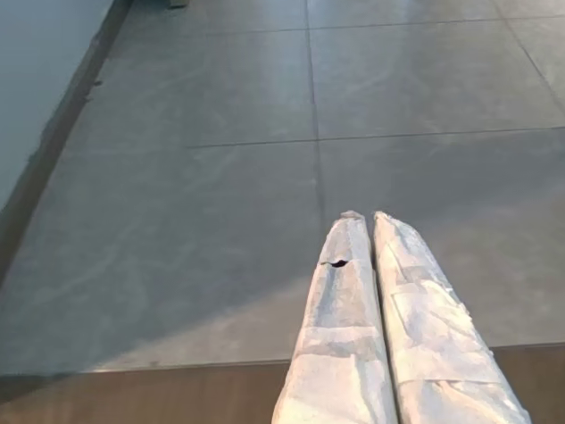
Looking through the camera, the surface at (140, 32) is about 193 centimetres away.
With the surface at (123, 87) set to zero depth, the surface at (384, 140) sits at -28 centimetres.
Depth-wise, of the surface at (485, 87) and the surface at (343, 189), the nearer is the surface at (343, 189).
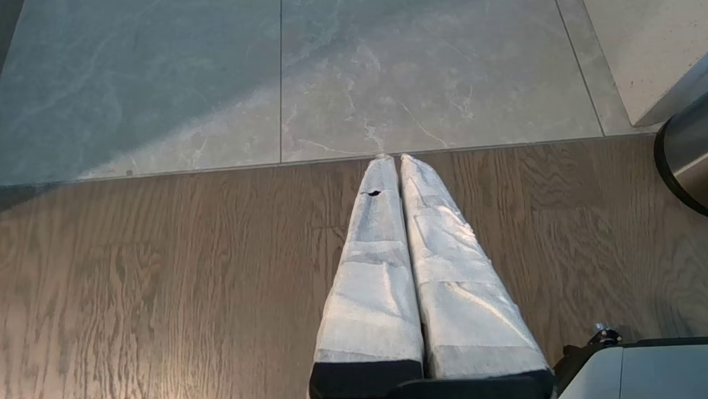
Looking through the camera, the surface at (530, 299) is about 72 centimetres away.
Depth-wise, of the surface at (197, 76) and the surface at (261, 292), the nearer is the surface at (261, 292).
